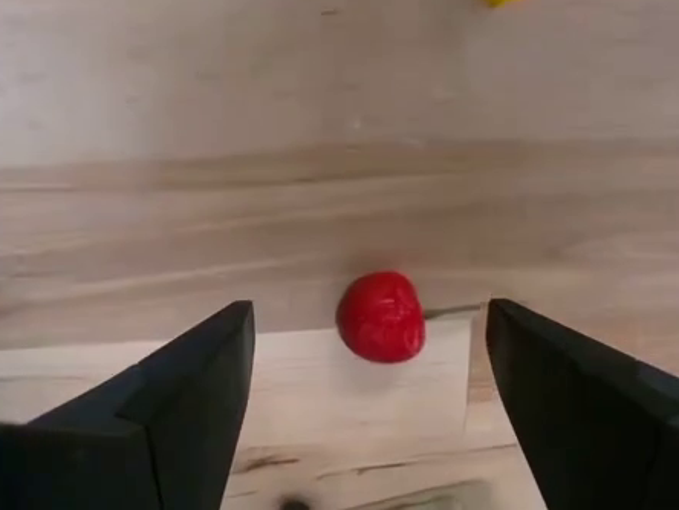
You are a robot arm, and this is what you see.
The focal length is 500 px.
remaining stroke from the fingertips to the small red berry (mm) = 13
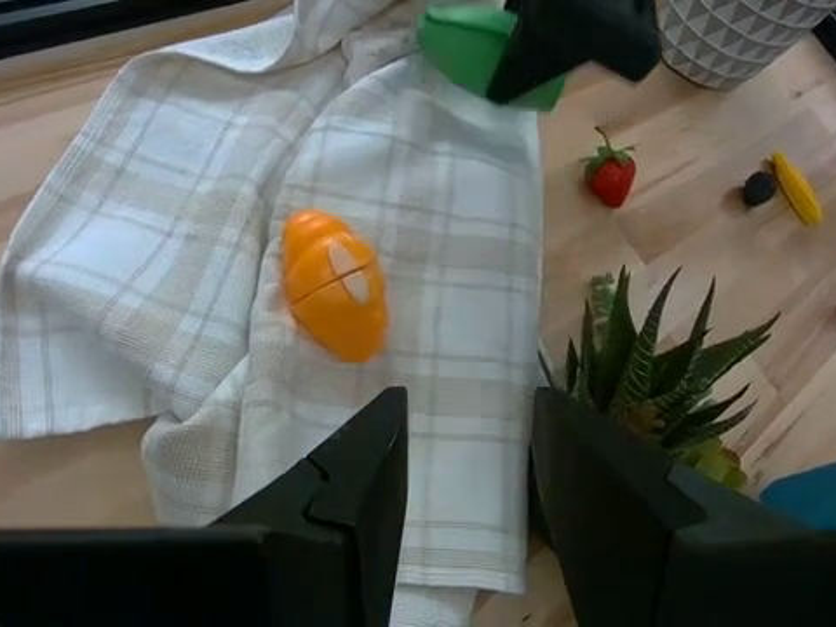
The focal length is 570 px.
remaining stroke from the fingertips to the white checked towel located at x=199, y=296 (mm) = 147
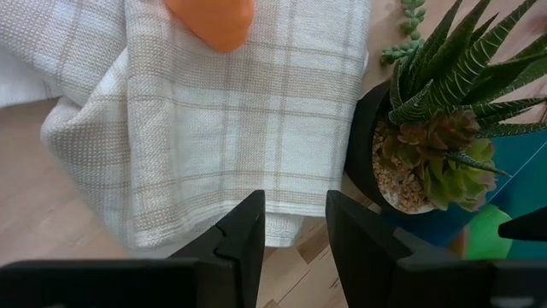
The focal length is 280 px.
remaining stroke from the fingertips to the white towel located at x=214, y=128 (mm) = 63
